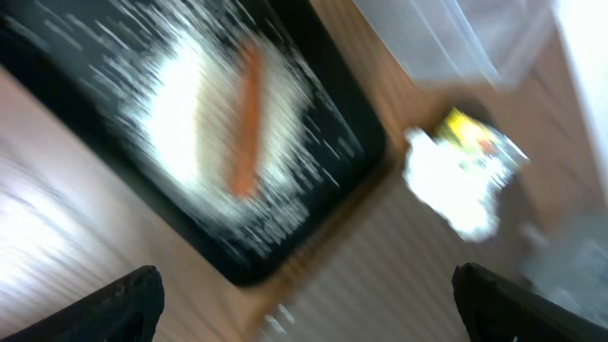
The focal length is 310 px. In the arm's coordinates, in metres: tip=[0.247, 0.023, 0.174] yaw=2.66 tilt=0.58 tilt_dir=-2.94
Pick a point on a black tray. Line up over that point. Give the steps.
Black tray: at (45, 74)
Going straight down, the gripper lands at: (207, 190)
Error right in the image: about -0.102 m
Error up in the image: about 0.085 m
Image right, in the arm's axes = (cos(yaw), sin(yaw)) = (cos(2.66), sin(2.66)) = (-0.886, 0.463)
Image up, in the arm's axes = (-sin(yaw), cos(yaw)) = (-0.463, -0.886)
Move = error right * image right + error up * image up = -0.102 * (-0.886, 0.463) + 0.085 * (-0.463, -0.886) = (0.051, -0.123) m
Goal = tip + move = (0.247, 0.023) + (0.051, -0.123) = (0.298, -0.100) m
Distance to move = sqrt(0.051^2 + (-0.123)^2) = 0.133 m
Lined up before moving (within 0.02 m)? 0.133 >= 0.02, so no
